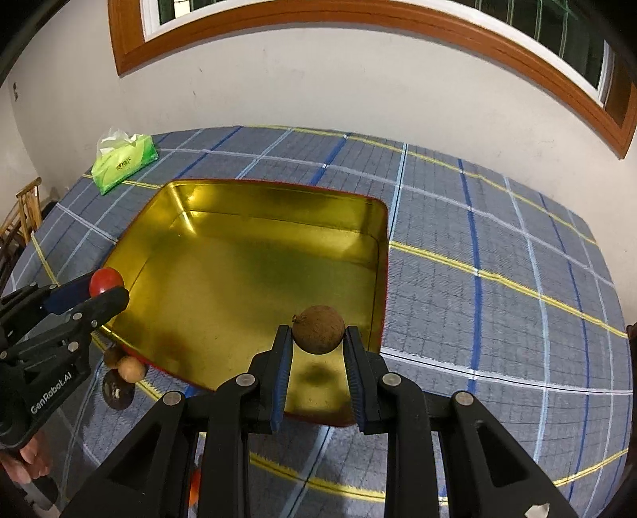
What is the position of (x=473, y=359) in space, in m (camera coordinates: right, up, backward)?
(0.132, -0.076, -0.168)

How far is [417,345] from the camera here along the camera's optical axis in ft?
0.586

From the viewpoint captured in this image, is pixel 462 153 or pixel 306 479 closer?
pixel 306 479

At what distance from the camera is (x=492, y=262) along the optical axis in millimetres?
228

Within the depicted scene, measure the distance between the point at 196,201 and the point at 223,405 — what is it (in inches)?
9.59

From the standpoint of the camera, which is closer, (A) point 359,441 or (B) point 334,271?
(A) point 359,441

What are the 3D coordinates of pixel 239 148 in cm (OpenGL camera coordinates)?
(-13.0, 20.3, -35.8)

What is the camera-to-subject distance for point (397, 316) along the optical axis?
193 mm

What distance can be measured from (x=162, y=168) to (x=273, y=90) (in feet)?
1.018

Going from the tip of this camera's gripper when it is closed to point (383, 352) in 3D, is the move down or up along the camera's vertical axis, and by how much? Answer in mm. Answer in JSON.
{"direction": "down", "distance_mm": 26}

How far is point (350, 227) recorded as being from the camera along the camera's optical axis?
0.785 ft

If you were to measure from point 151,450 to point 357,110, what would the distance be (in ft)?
1.908

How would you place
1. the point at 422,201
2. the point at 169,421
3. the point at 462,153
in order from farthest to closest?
1. the point at 462,153
2. the point at 422,201
3. the point at 169,421

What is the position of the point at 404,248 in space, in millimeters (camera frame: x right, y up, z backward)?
(87, 23, -236)

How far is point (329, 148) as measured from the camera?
13.85 inches

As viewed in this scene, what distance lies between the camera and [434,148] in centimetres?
45.4

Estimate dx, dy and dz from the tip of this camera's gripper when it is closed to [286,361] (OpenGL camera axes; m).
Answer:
(-0.014, -0.002, 0.031)

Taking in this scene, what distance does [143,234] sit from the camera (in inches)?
8.17

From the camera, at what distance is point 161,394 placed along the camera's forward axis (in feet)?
0.486

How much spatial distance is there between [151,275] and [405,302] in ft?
0.814

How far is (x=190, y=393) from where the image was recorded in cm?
15.2

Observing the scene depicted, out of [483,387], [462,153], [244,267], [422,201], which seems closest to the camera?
[483,387]

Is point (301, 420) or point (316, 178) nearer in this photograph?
point (301, 420)

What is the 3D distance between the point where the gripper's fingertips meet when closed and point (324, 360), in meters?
0.052

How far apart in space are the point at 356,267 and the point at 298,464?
6.67 inches

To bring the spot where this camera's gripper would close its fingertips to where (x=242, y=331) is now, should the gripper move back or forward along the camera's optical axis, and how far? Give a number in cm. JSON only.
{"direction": "forward", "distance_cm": 5.4}

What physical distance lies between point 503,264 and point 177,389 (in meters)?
0.350
